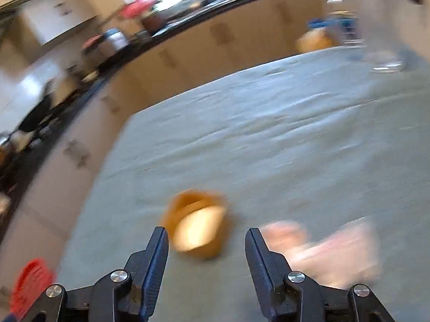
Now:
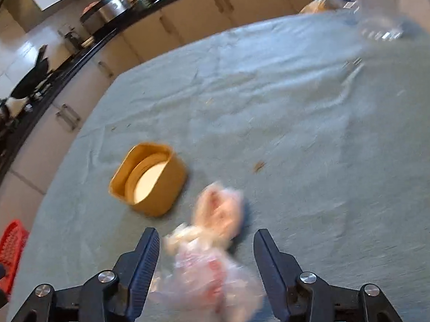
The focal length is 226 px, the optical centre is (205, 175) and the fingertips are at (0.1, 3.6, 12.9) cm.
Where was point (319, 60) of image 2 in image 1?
[335, 100]
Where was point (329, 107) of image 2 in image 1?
[351, 146]
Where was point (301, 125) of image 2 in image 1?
[329, 165]
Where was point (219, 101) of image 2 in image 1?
[253, 145]
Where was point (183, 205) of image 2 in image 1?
[233, 246]
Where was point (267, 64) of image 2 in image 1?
[289, 105]
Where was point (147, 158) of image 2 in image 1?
[193, 204]
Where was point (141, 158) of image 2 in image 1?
[186, 204]
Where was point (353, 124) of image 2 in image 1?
[373, 160]
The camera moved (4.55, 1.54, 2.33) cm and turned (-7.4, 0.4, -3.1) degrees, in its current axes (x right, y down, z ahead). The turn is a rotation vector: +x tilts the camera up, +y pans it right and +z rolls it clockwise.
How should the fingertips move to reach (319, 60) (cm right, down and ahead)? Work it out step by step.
In image 1: (335, 100)
Lens distortion: too large to triangulate
Depth ≈ 23.0 cm
Right of the camera ≈ 14.4 cm
Down from the camera ≈ -14.3 cm
From the fingertips = (right, down, depth) - fingertips = (14.4, -14.3, 23.0) - (0.1, 3.6, 12.9) = (14.3, -17.9, 10.1) cm
Between the fingers? no
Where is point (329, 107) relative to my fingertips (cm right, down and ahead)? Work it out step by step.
In image 1: (351, 146)
Lens distortion: too large to triangulate
Depth ≈ 18.8 cm
Right of the camera ≈ 12.1 cm
Down from the camera ≈ -6.6 cm
From the fingertips = (right, down, depth) - fingertips = (12.1, -6.6, 18.8) - (0.1, 3.6, 12.9) = (12.0, -10.2, 5.9) cm
Between the fingers? no
